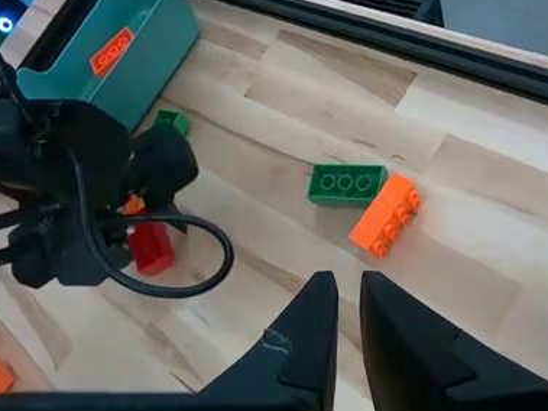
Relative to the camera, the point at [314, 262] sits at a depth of 407 millimetres.
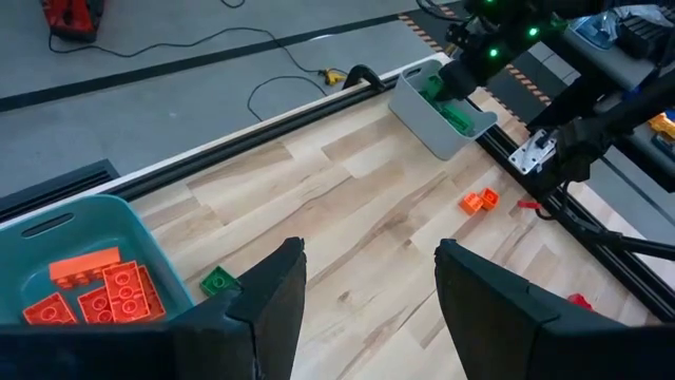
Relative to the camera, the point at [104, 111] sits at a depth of 1447 millimetres.
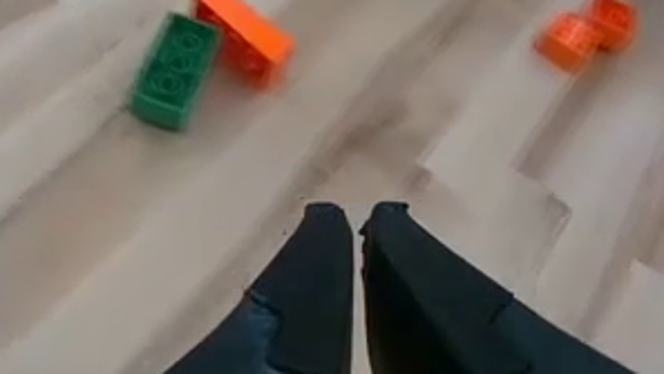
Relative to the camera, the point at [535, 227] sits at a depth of 434 millimetres.
